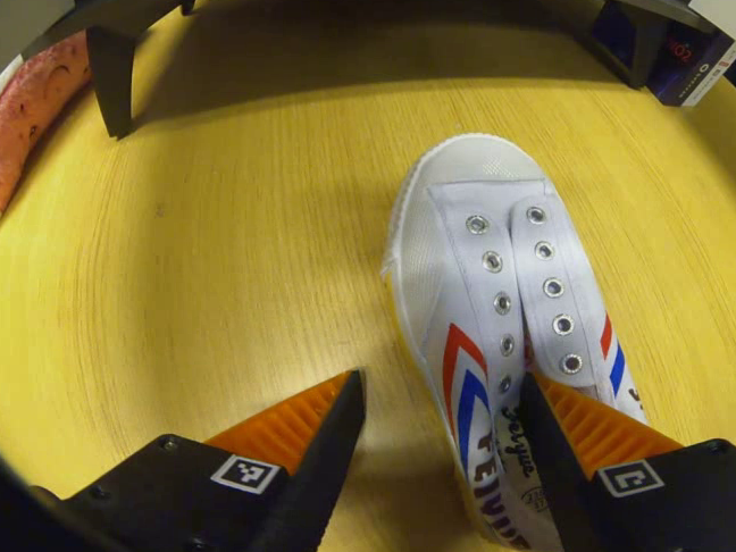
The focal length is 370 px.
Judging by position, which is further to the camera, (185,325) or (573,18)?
(573,18)

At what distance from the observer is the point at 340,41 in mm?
247

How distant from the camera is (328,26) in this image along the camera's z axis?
0.256m

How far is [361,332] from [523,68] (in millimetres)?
273

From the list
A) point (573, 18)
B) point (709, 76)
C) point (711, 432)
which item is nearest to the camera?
point (711, 432)

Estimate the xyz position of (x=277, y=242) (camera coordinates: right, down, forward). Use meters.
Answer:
(-0.049, -0.019, 0.189)

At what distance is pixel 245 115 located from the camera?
8.62 inches

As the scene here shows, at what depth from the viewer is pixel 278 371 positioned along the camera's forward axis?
0.167 metres

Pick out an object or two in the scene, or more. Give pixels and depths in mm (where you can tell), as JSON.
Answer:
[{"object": "white shoe", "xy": [502, 297]}, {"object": "watermelon-slice toy", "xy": [3, 138]}, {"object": "dark box", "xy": [685, 64], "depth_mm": 187}]

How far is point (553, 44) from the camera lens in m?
0.260

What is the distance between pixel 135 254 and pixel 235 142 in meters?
0.102

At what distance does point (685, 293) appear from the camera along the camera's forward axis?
0.568ft

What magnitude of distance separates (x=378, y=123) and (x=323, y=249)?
0.104 m

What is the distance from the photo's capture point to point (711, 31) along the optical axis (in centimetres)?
13.0

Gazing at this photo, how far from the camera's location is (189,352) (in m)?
0.170

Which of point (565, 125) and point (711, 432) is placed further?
point (565, 125)

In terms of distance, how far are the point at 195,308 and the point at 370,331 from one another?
3.67 inches

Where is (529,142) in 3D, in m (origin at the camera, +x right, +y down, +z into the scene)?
(0.108, -0.103, 0.212)
